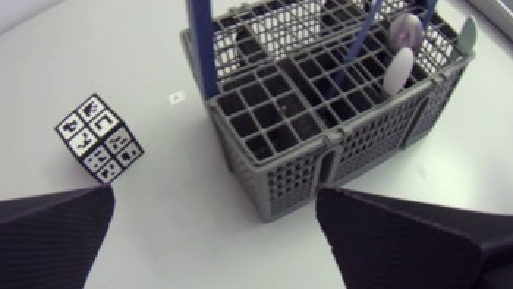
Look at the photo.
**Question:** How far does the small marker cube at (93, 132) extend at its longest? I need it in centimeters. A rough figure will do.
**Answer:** My estimate is 8 centimeters.

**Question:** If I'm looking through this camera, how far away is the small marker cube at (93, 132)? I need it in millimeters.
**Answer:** Somewhere near 308 millimeters.

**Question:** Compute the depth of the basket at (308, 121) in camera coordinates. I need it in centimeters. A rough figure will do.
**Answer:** Roughly 21 centimeters from the viewpoint.

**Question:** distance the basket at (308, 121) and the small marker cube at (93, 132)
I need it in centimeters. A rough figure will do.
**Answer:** The distance is about 21 centimeters.

